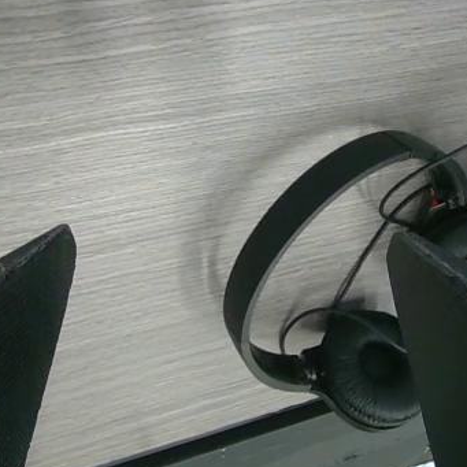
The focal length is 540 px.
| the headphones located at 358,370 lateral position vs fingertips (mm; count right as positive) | +67 |
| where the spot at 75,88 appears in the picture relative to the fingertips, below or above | above |
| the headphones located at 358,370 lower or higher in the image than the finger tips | lower |
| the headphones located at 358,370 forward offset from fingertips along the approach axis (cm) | 2.7 |
